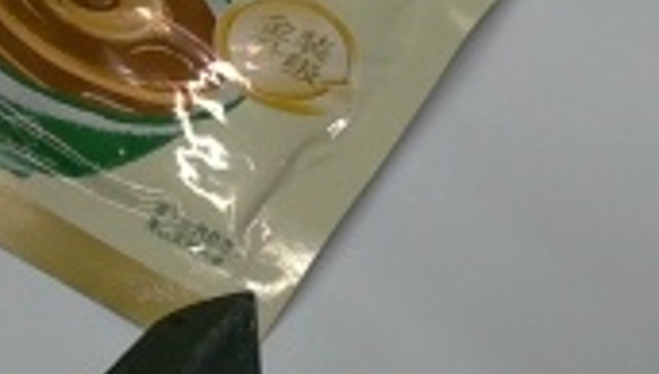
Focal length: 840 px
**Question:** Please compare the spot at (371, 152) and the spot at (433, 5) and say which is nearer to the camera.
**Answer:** spot at (371, 152)

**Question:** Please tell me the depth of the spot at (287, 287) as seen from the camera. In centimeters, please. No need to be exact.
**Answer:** 15

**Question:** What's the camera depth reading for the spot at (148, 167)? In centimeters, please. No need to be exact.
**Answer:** 16

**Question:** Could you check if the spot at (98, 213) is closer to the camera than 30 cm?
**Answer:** Yes

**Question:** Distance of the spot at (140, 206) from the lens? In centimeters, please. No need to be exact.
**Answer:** 16

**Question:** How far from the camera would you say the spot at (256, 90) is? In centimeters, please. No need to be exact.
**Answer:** 17

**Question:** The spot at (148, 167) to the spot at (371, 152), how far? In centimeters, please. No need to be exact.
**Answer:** 4

